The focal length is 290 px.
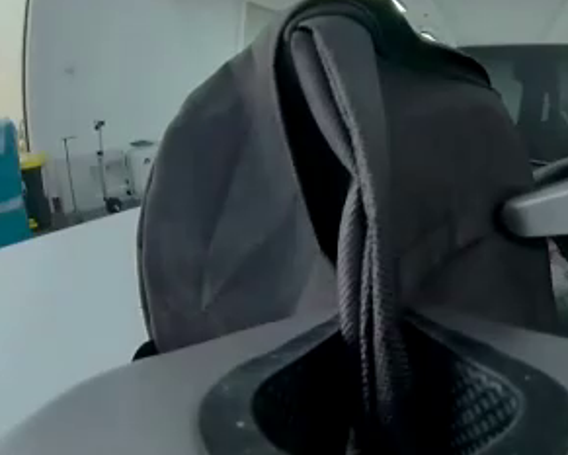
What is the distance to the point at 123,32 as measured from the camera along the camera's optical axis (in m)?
2.394

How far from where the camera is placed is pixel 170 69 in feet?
9.470

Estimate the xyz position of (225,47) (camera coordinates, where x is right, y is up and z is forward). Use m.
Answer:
(-0.814, 2.112, 3.241)

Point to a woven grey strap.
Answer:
[365, 252]

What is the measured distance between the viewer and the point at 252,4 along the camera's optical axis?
3225mm

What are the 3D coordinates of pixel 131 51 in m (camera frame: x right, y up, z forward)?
(-1.567, 1.583, 2.531)

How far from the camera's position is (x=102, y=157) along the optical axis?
2390mm

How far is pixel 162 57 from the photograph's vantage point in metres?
2.770

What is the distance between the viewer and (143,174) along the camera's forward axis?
2.548 metres

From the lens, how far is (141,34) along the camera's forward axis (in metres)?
2.508

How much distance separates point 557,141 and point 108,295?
68.8 cm

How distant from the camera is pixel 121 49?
2.457 m
